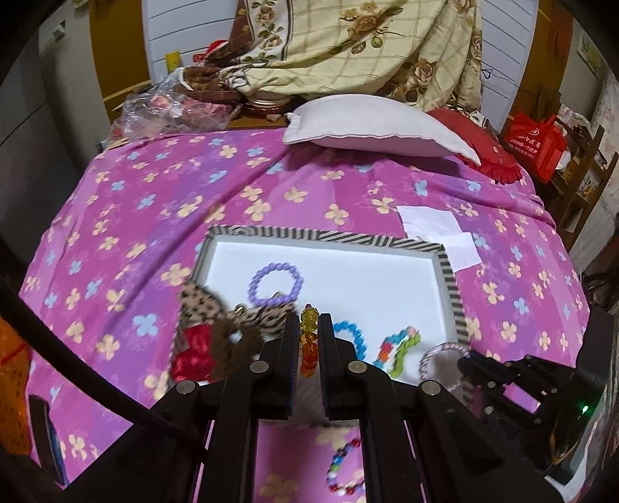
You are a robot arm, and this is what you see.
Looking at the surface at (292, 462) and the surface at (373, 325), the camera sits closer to the surface at (292, 462).
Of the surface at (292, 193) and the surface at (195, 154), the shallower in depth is the surface at (292, 193).
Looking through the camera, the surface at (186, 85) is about 53.5 cm away.
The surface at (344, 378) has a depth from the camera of 7.5 cm.
